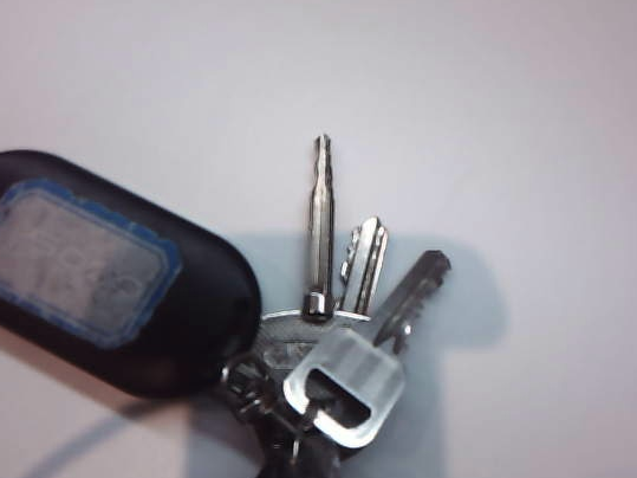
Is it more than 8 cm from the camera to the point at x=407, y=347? Yes.
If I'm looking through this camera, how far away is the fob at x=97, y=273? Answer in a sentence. That's 10.5 cm.
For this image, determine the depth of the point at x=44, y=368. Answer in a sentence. Its depth is about 11.3 cm.
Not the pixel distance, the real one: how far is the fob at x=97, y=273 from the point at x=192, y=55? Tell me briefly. Estimated: 6.0 cm.
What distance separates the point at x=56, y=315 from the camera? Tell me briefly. Looks like 10.3 cm.
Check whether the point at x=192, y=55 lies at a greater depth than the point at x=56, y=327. Yes.
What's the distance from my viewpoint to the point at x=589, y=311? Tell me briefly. Estimated at 12.1 cm.
